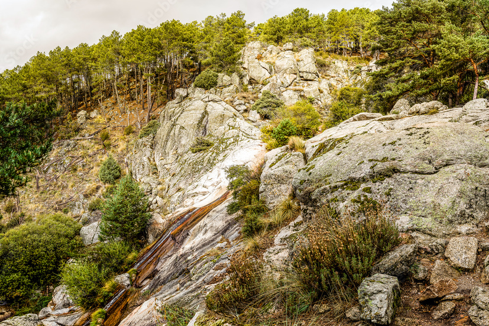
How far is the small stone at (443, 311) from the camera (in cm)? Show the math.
Opposite edges: (433, 310), (453, 310)
Physical size ≈ 23.3 cm
Size in pixels = 453 − 433 = 20 px
Focal length ≈ 270 px
Distance from the camera = focal length × physical size ÷ size in pixels = 270 × 23.3 ÷ 20 = 314.6 cm
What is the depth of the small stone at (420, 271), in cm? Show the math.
Opposite edges: (410, 269), (428, 269)
Physical size ≈ 23.6 cm
Size in pixels = 428 − 410 = 18 px
Distance from the camera = focal length × physical size ÷ size in pixels = 270 × 23.6 ÷ 18 = 354.0 cm
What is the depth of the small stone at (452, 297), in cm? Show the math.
Opposite edges: (441, 298), (464, 297)
Physical size ≈ 26.2 cm
Size in pixels = √((464 − 441)² + (298 − 297)²) = 23 px
Distance from the camera = focal length × physical size ÷ size in pixels = 270 × 26.2 ÷ 23 = 307.6 cm
